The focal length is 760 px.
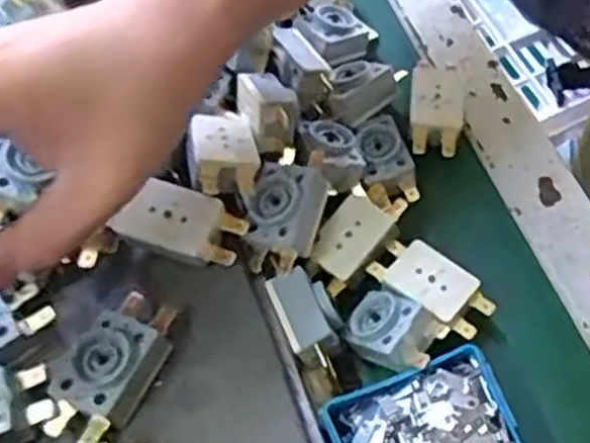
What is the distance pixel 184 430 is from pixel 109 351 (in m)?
0.042

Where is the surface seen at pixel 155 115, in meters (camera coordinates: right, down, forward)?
(-0.045, -0.036, 0.273)

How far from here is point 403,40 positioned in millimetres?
436

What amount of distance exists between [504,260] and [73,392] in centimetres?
19.0

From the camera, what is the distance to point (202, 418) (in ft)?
1.035

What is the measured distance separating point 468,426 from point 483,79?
19.8cm

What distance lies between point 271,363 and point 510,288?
0.112 metres

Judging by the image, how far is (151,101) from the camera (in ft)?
0.888

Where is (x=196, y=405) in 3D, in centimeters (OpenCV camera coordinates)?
(-3.7, 7.3, 31.9)

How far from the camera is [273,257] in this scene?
1.137ft

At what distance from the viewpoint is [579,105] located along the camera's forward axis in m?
0.634

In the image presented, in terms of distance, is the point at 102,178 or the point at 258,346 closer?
the point at 102,178

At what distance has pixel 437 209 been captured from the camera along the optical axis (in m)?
0.371

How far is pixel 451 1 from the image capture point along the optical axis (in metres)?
0.445

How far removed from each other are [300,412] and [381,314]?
0.174ft

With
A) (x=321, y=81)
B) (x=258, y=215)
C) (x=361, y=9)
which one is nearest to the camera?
(x=258, y=215)

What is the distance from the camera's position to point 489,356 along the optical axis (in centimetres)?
32.8

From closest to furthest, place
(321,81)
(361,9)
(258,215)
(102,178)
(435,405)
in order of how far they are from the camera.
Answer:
(102,178), (435,405), (258,215), (321,81), (361,9)

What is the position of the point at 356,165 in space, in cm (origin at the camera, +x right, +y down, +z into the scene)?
(3.0, -2.7, 36.6)

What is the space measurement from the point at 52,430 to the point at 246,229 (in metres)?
0.106

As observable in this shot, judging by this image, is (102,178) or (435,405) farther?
(435,405)

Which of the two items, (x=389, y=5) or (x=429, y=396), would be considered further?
(x=389, y=5)

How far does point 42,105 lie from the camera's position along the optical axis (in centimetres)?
25.4
